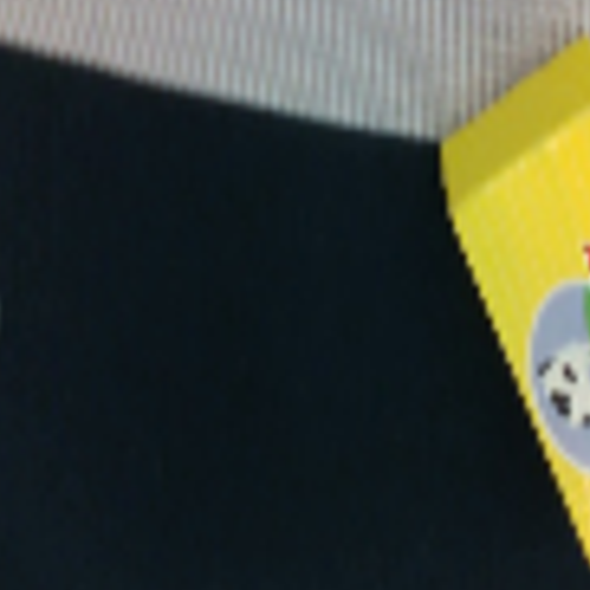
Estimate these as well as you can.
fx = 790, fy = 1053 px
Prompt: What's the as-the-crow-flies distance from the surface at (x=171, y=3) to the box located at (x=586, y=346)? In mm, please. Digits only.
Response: 99

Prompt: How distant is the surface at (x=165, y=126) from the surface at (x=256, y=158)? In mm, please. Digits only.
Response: 19

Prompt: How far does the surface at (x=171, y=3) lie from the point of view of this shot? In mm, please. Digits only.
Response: 148

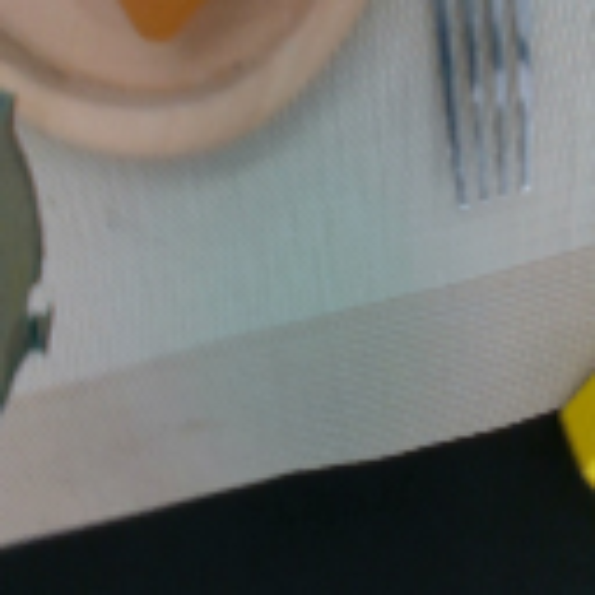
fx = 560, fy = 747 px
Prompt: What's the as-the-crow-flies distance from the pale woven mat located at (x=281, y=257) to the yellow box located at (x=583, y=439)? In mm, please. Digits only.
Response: 98

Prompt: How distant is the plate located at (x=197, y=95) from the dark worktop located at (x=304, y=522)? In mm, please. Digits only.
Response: 114

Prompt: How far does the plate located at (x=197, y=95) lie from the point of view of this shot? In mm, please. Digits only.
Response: 125

